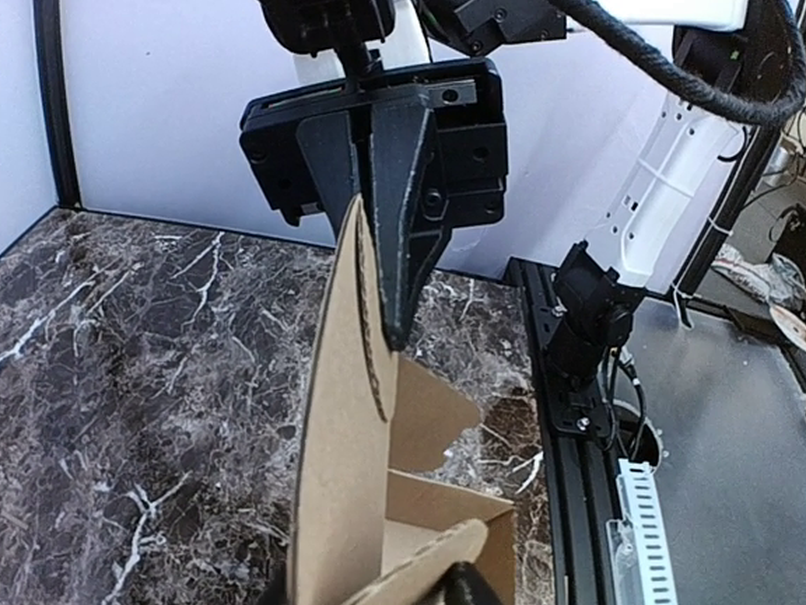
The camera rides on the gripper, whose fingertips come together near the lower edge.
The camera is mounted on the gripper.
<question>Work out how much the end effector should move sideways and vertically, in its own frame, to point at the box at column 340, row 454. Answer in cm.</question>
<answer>left: 0.8 centimetres / up: 2.9 centimetres</answer>
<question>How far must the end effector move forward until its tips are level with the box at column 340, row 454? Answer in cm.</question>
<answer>1.0 centimetres</answer>
